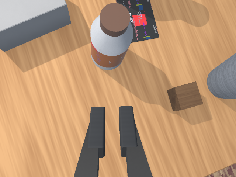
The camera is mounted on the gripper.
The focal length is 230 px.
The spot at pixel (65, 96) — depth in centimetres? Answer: 32.6 centimetres
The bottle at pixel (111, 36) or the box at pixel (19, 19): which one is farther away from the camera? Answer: the box
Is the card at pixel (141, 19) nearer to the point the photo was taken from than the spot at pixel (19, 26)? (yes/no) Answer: no
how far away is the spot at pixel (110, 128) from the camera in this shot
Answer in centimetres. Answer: 32.6 centimetres
